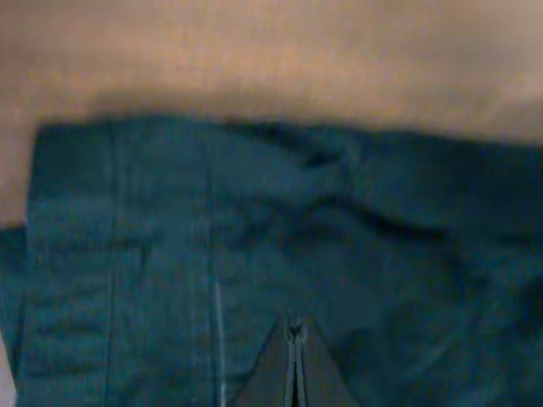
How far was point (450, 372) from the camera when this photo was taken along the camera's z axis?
0.718ft

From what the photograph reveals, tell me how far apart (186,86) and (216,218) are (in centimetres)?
8.8

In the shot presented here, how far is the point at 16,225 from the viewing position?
22.7 cm

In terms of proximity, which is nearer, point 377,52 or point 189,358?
point 189,358

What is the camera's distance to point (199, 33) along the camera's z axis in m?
0.245

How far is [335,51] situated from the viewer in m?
0.249

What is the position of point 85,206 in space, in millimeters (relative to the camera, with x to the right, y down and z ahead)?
(-111, 2, 229)

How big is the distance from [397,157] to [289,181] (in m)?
0.075

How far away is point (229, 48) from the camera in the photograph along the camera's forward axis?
0.805ft

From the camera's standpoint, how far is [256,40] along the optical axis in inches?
9.72

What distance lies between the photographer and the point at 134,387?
220 millimetres

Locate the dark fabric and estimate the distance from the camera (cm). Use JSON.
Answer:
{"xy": [390, 226], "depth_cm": 22.7}

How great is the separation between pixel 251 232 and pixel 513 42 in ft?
0.778

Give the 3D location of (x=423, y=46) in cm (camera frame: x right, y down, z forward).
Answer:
(10.9, -11.2, 25.3)

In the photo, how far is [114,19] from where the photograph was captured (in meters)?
0.243

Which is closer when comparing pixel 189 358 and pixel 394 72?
pixel 189 358

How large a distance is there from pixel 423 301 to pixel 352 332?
0.049 metres
